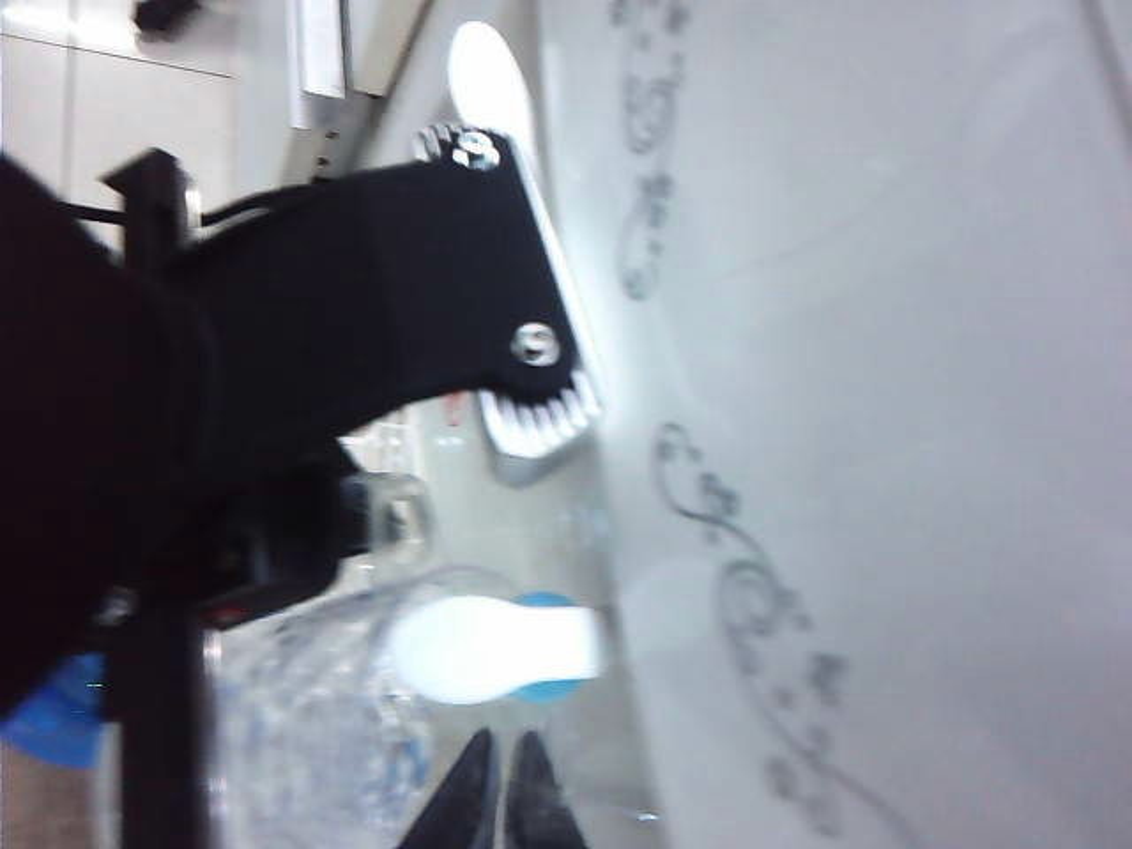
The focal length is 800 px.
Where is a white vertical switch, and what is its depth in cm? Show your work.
Location: (473, 648)
Endpoints: (493, 598), (493, 701)
Span in the image = 701 − 598 = 103 px
Actual span ≈ 2.0 cm
Depth = focal length × actual span ÷ span in the image = 800 × 2.0 ÷ 103 = 15.5 cm
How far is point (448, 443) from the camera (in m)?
0.367
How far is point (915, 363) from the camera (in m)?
0.100
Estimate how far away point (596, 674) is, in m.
0.175
